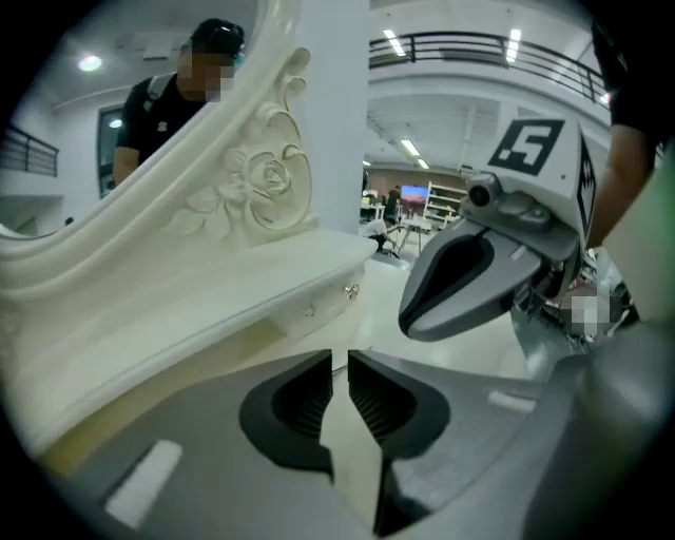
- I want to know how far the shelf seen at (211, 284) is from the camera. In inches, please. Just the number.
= 5.2
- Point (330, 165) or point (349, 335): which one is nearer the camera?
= point (349, 335)
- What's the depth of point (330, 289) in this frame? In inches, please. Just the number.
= 7.5
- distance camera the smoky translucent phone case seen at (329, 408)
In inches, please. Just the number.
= Smoky translucent phone case not found.
